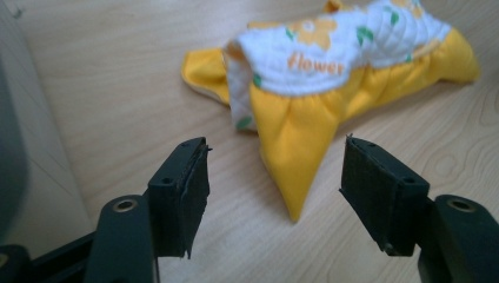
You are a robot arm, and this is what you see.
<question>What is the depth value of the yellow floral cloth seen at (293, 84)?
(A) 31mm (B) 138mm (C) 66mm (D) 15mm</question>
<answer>B</answer>
